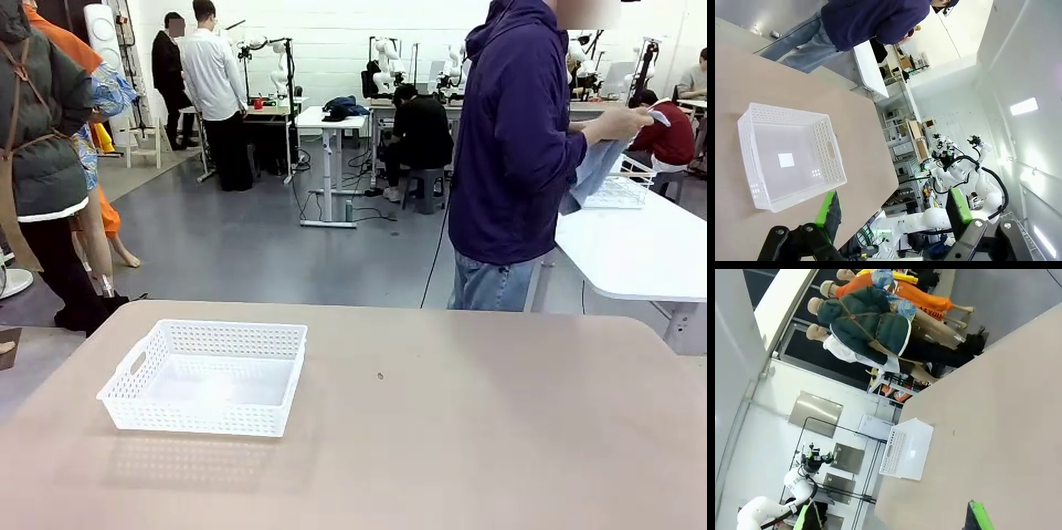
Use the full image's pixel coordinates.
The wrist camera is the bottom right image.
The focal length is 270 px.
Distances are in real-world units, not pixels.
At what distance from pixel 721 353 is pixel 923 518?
2.989 metres

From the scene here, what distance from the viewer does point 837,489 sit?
13.309 ft

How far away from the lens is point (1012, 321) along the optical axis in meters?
2.141

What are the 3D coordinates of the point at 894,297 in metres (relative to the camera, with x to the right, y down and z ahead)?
(0.058, -0.953, 2.432)

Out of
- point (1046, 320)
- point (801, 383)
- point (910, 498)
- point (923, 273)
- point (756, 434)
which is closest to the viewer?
point (1046, 320)

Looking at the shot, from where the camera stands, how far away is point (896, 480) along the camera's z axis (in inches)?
42.12

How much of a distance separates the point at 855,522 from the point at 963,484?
3882 mm

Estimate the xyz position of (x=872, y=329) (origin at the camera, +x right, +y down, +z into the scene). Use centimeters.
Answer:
(-13.1, -57.3, 217.0)

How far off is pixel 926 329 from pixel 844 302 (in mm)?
854

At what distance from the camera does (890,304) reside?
7.900 ft

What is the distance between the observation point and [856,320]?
6.954ft

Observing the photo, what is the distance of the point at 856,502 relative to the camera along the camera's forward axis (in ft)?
13.407

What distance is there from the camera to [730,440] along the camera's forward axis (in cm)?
363.5

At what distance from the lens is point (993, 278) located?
2.726 metres

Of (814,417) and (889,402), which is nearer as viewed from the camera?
(814,417)

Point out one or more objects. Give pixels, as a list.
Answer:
- white plastic basket [905, 449]

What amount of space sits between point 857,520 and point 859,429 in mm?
1487

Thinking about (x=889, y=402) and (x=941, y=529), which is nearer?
(x=941, y=529)
